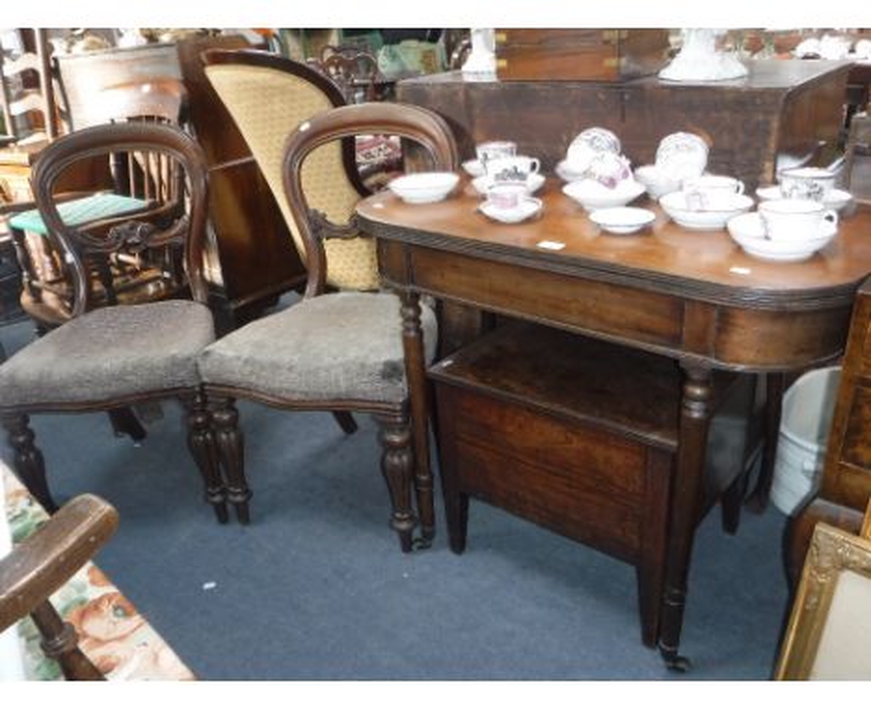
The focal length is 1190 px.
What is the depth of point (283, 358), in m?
2.171
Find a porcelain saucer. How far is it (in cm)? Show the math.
Pixel: (771, 248)
Endpoints: (730, 233), (830, 241)
Size in the image = √((830 − 730)² + (241 − 233)²) = 100 px
True size ≈ 13.8 cm
Depth = focal length × true size / size in the image = 1190 × 13.8 / 100 = 164.2 cm
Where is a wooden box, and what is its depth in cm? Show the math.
Pixel: (576, 443)
Endpoints: (430, 373), (739, 499)
Size in the image = √((739 − 430)² + (499 − 373)²) = 334 px
True size ≈ 55.1 cm
Depth = focal length × true size / size in the image = 1190 × 55.1 / 334 = 196.3 cm
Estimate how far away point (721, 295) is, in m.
1.582
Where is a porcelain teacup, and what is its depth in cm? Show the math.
Pixel: (793, 218)
Endpoints: (762, 218), (836, 218)
Size in the image = 836 − 762 = 74 px
True size ≈ 10.0 cm
Depth = focal length × true size / size in the image = 1190 × 10.0 / 74 = 160.8 cm
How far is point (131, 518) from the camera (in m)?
2.471
